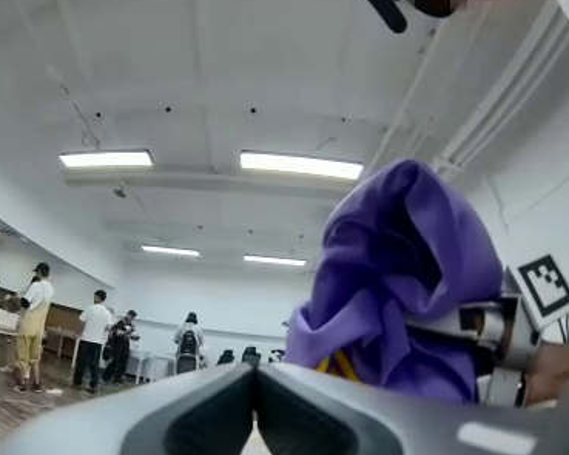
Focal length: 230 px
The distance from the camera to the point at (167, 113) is 245 cm.
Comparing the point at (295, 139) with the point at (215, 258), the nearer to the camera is the point at (295, 139).
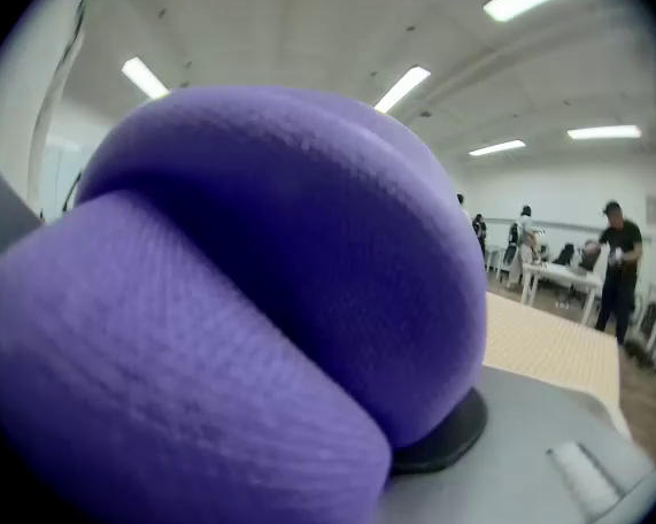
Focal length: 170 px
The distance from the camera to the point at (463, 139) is 280 cm.
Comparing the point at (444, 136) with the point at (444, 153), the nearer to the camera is the point at (444, 136).
